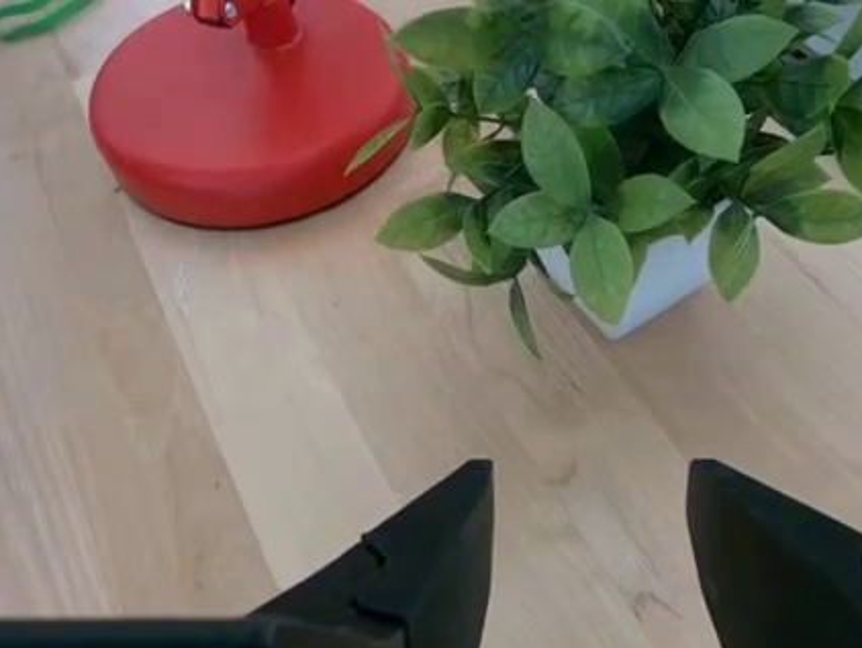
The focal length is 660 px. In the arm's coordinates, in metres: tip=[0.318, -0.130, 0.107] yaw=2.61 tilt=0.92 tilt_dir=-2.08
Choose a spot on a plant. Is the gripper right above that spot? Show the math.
Plant: pixel (599, 103)
Spot straight below the gripper: (565, 625)
Error right in the picture ≈ 0.006 m
Error up in the picture ≈ 0.087 m
Picture right, in the arm's axes = (cos(yaw), sin(yaw)) = (cos(2.61), sin(2.61)) = (-0.862, 0.507)
Picture up, in the arm's axes = (-sin(yaw), cos(yaw)) = (-0.507, -0.862)
Move = error right · picture right + error up · picture up = 0.006 · (-0.862, 0.507) + 0.087 · (-0.507, -0.862) = (-0.049, -0.072) m
New position = tip + move = (0.318, -0.130) + (-0.049, -0.072) = (0.269, -0.202) m
Distance to move = √((-0.049)² + (-0.072)²) = 0.087 m
Lined up (within 0.02 m)? 0.087 ≥ 0.02, so no
